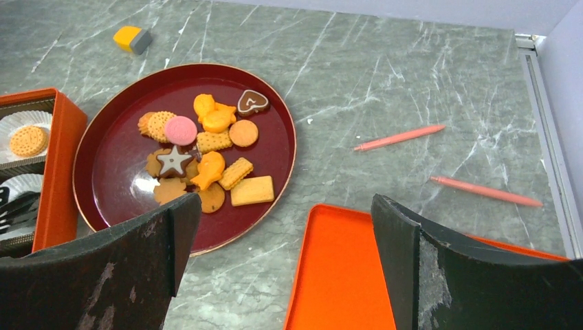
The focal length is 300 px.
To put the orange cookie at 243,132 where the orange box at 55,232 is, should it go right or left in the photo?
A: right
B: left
B
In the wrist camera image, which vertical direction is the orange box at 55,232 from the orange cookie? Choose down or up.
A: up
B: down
B
